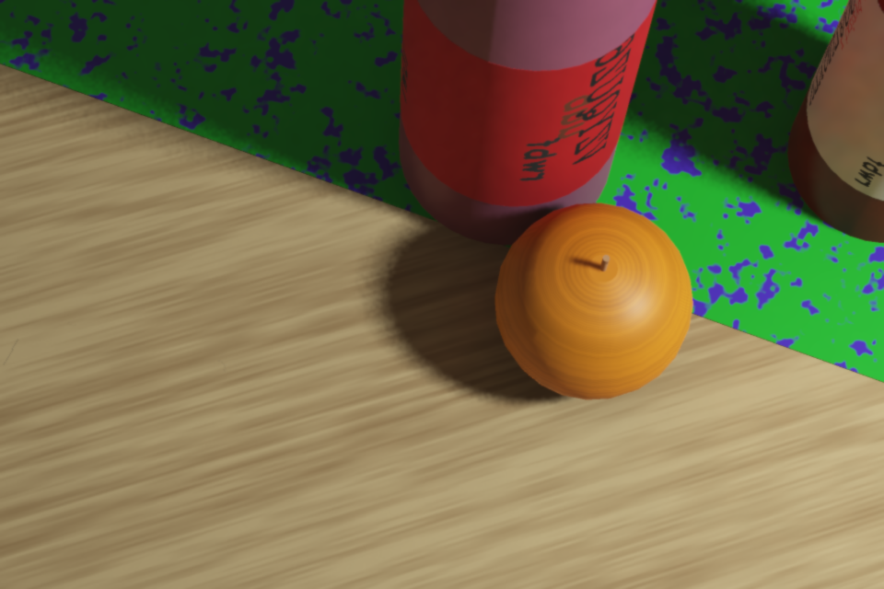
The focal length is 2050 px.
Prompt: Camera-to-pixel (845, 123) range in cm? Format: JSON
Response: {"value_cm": 77}

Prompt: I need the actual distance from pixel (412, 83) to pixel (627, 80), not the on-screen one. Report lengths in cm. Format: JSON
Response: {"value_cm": 8}

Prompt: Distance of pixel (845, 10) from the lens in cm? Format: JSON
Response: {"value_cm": 75}

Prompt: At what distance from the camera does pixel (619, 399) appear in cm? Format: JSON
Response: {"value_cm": 81}

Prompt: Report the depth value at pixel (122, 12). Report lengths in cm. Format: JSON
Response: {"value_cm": 86}

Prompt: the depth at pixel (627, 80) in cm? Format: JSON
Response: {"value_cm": 73}

